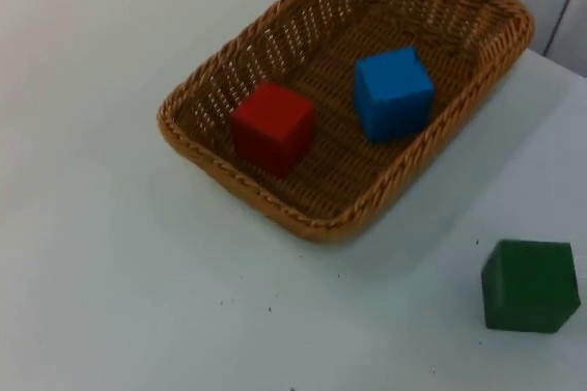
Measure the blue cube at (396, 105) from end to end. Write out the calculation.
Actual size: about 6.9 cm
Endpoints: (382, 53), (405, 135)
Size in the image = sqrt((405 - 382)^2 + (135 - 53)^2) = 85 px
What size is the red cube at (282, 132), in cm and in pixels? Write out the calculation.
Actual size: about 7.2 cm
Endpoints: (236, 109), (310, 146)
Size in the image = sqrt((310 - 236)^2 + (146 - 109)^2) = 83 px
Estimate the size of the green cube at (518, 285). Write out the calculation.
Actual size: about 6.4 cm
Endpoints: (483, 284), (577, 289)
Size in the image = sqrt((577 - 483)^2 + (289 - 284)^2) = 94 px
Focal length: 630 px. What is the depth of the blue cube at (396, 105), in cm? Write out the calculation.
Depth = focal length * actual size / size in the image = 630 * 6.9 / 85 = 51.1 cm
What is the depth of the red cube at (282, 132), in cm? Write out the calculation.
Depth = focal length * actual size / size in the image = 630 * 7.2 / 83 = 54.7 cm
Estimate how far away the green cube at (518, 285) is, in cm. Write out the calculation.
Depth = focal length * actual size / size in the image = 630 * 6.4 / 94 = 42.9 cm
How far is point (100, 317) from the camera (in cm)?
49.3
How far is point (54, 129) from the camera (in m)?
0.590
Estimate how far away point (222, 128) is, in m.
0.558
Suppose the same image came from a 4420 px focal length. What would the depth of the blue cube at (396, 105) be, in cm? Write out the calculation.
Depth = focal length * actual size / size in the image = 4420 * 6.9 / 85 = 358.8 cm
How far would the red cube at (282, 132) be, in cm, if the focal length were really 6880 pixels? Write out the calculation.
Depth = focal length * actual size / size in the image = 6880 * 7.2 / 83 = 596.8 cm
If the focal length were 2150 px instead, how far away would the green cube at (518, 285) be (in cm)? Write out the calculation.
Depth = focal length * actual size / size in the image = 2150 * 6.4 / 94 = 146.4 cm
